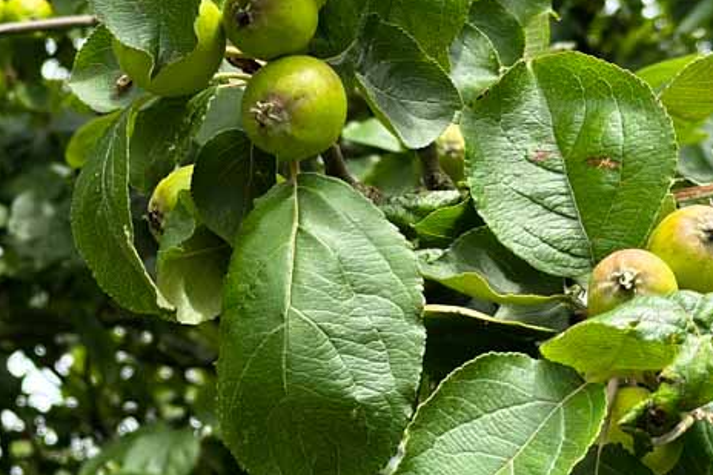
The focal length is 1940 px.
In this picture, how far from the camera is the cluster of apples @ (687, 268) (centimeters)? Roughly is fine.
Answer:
42
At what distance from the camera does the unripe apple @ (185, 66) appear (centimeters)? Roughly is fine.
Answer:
43
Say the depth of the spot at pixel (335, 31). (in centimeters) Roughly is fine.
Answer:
44
